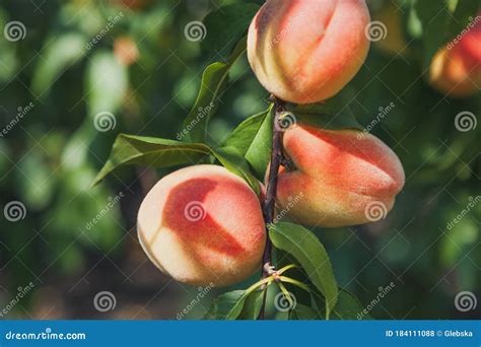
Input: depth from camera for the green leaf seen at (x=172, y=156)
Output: 28.4 in
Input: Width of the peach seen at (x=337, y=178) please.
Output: 2.6 in
